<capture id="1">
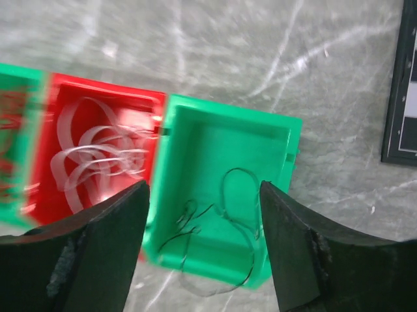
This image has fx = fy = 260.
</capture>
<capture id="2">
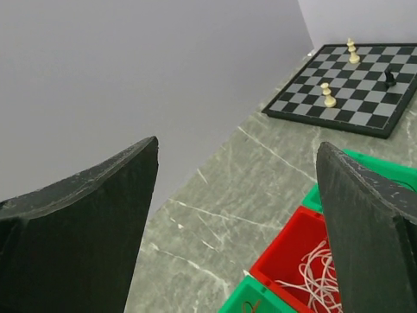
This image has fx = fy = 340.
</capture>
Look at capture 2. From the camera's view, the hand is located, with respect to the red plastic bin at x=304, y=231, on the left.
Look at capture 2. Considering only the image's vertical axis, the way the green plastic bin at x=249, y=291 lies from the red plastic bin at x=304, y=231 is down.
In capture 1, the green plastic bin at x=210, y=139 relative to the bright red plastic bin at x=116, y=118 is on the right.
